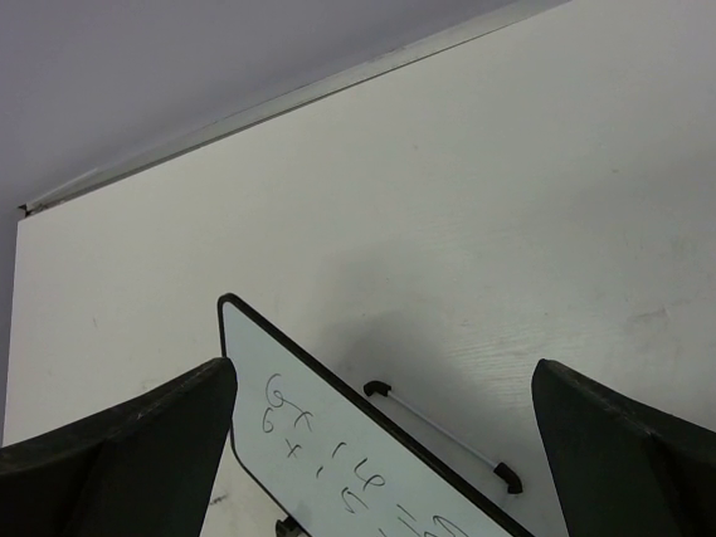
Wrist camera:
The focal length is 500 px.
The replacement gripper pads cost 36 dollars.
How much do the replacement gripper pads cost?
The replacement gripper pads cost 36 dollars.
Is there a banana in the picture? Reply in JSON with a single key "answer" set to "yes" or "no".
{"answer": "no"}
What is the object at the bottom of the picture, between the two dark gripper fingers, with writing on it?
It is a small whiteboard with a black border.
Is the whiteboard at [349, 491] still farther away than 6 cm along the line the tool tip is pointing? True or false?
false
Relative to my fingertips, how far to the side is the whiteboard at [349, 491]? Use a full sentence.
The side-to-side move that centers the gripper on the whiteboard at [349, 491] is 2.1 cm to the left.
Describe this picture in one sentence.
A small whiteboard with black handwriting and a thin rod with black ends are on a pale surface, with two dark gripper fingers reaching in from the lower left and right.
